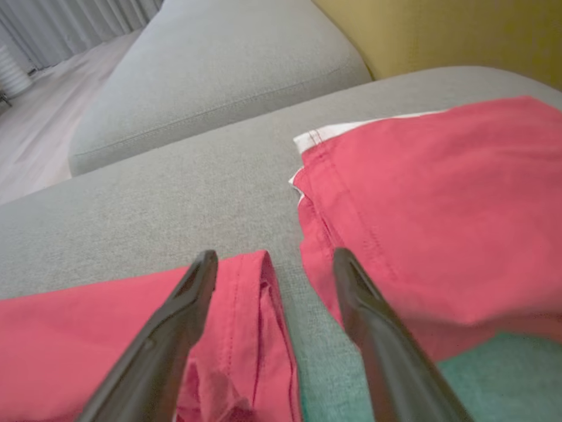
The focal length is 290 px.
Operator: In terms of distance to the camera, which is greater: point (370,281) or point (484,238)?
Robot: Point (484,238)
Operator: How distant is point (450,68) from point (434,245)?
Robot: Approximately 297 millimetres
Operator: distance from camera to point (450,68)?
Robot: Approximately 328 millimetres
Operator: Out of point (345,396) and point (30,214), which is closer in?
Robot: Point (345,396)
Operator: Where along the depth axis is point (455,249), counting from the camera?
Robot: Approximately 114 millimetres
